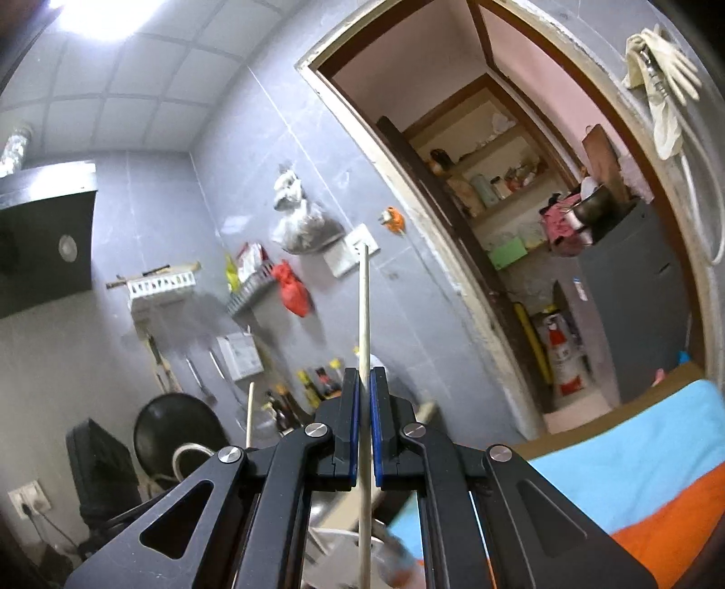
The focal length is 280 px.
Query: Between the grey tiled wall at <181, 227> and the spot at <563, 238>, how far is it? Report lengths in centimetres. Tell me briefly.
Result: Roughly 191 centimeters in a straight line.
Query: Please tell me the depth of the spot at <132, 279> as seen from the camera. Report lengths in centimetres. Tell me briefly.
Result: It's about 64 centimeters away.
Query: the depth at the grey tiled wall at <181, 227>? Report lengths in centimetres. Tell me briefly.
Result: The camera is 98 centimeters from the grey tiled wall at <181, 227>.
